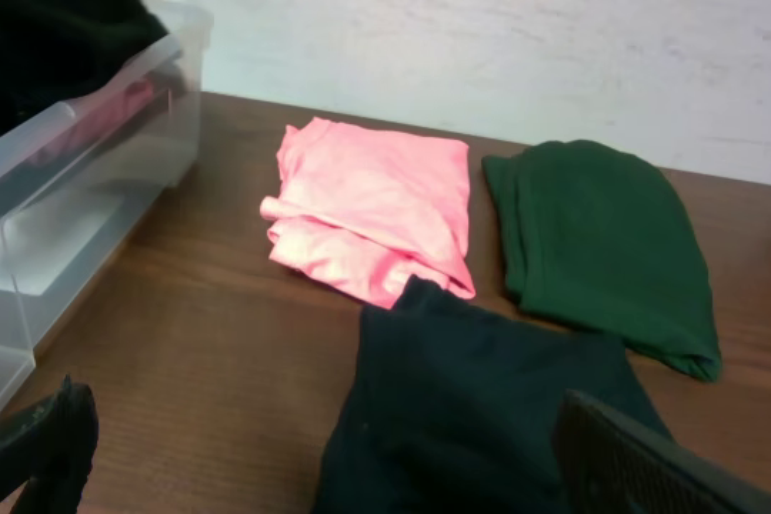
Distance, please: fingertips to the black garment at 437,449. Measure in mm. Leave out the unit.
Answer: 151
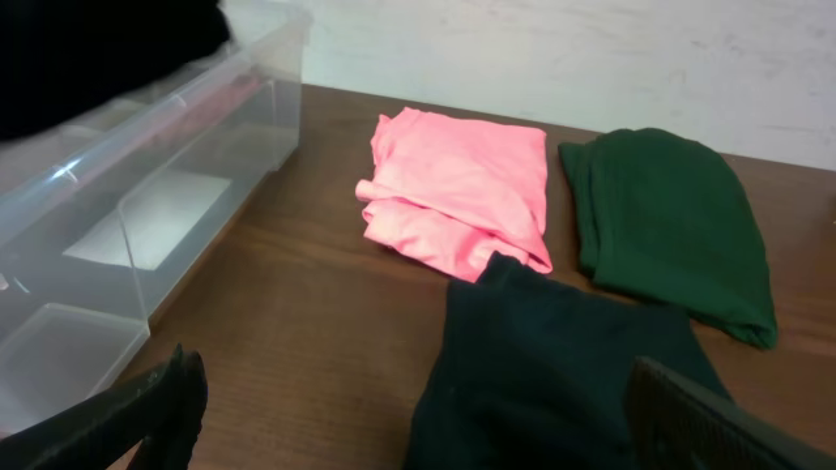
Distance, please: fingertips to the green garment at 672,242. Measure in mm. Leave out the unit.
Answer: 322
